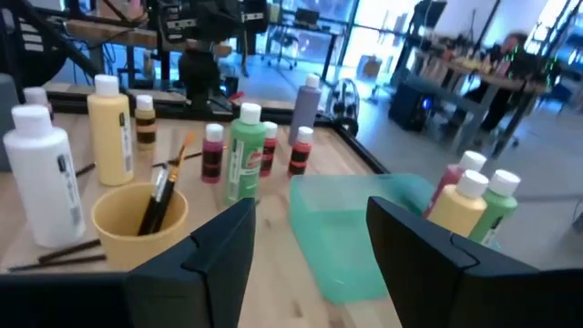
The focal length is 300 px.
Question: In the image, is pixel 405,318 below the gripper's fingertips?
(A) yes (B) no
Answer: A

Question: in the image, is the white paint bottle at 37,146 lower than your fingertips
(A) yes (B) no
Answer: B

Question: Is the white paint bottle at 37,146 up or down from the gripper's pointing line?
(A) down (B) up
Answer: A

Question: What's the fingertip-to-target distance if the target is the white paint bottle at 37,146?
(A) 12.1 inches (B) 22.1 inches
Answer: A

